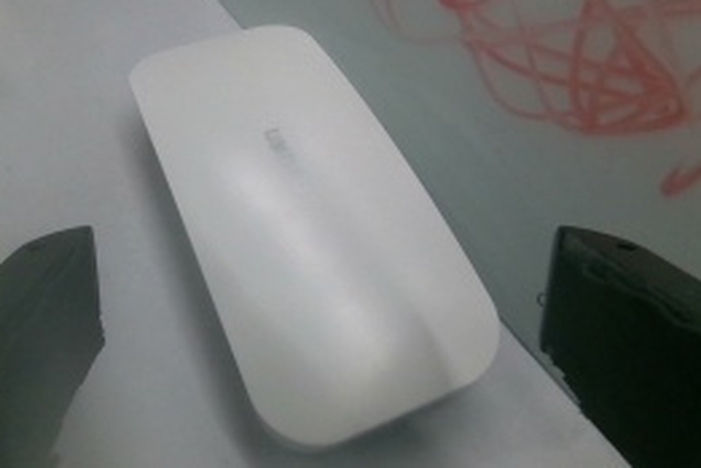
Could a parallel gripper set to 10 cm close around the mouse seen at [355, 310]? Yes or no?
yes
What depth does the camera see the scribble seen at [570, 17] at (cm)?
12.8 cm
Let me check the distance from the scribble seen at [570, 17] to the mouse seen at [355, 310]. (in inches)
3.2 in
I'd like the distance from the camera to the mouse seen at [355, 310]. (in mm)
131 mm
